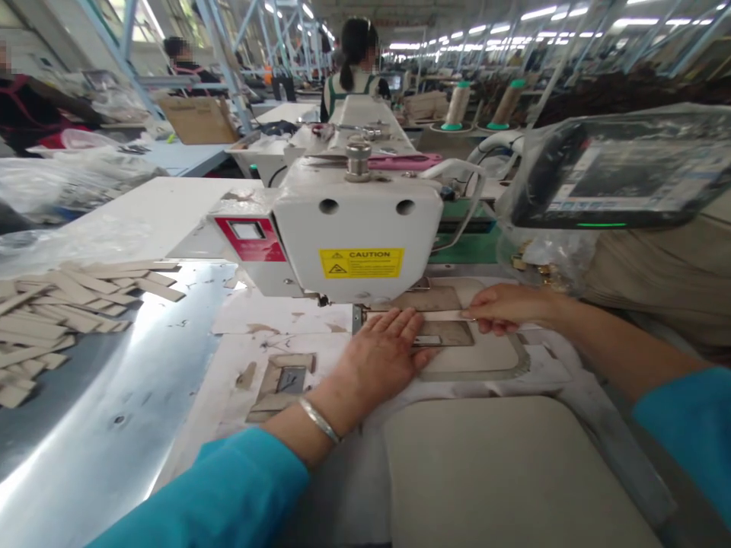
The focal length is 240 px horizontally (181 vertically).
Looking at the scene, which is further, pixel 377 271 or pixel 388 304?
pixel 388 304

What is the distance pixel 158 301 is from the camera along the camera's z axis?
1.248 ft

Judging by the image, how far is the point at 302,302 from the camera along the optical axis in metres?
0.379

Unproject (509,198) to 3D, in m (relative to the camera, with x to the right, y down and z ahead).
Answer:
(0.173, -0.120, 0.299)

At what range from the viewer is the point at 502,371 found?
298 millimetres

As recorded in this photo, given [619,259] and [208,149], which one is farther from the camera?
[208,149]

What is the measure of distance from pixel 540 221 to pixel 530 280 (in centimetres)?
18.8

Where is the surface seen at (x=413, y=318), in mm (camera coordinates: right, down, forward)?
(67, 84, 341)

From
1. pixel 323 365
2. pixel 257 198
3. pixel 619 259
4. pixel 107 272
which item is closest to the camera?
pixel 257 198

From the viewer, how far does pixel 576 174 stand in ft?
0.844

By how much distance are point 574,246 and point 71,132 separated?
8.204 feet

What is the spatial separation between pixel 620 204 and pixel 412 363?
0.339 metres

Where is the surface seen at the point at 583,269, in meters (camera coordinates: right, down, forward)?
(0.345, -0.007, 0.393)

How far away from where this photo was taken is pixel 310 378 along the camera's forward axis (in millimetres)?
286

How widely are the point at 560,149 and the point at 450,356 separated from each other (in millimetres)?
315

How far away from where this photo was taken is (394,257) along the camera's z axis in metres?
0.185

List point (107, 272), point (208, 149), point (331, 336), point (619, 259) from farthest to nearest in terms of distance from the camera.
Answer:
point (208, 149), point (107, 272), point (619, 259), point (331, 336)

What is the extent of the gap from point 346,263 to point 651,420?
0.301 metres

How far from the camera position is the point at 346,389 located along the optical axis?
0.225m

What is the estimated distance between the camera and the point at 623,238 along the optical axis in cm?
38.8

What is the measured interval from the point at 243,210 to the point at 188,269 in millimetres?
380

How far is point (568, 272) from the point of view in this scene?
0.370 metres

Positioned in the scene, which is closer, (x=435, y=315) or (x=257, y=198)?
(x=257, y=198)
